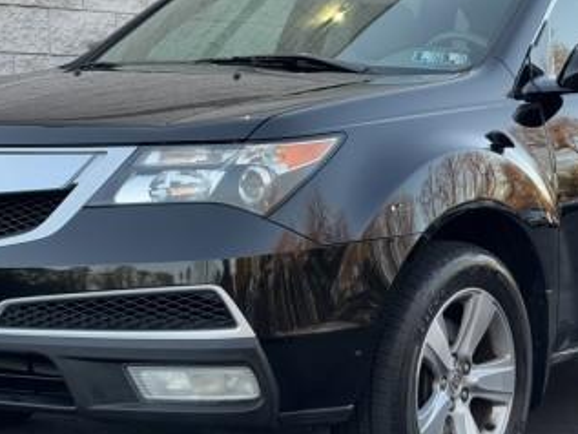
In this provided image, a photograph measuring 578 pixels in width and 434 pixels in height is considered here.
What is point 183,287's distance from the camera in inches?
156

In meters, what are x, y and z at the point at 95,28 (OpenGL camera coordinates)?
(-0.99, 0.96, -8.17)

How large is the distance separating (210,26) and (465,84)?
1.22 m

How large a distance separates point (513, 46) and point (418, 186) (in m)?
0.83

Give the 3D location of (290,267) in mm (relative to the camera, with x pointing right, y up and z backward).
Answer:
(5, -126, -4023)

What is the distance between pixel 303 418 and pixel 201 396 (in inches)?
10.7

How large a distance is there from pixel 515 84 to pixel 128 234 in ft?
4.72

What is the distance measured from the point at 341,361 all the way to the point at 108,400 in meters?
0.60

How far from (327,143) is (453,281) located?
1.86 feet

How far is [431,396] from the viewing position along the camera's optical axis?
14.6 ft

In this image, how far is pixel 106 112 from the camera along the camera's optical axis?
168 inches

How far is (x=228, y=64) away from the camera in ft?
16.8

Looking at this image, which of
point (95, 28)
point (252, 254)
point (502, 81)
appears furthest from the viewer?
point (95, 28)

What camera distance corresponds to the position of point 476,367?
4580 mm

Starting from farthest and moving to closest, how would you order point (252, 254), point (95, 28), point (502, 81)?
point (95, 28)
point (502, 81)
point (252, 254)

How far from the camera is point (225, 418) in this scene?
4.04 meters

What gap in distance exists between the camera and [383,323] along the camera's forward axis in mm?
4249

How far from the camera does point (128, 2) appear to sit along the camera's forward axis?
8332 millimetres

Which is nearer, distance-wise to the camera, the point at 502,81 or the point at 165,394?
the point at 165,394

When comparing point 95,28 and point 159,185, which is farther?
point 95,28

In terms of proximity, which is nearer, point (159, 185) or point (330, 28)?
point (159, 185)

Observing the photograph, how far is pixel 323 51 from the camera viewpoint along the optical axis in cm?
501

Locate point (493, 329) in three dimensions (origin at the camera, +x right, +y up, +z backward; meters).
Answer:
(0.60, -0.33, -4.65)
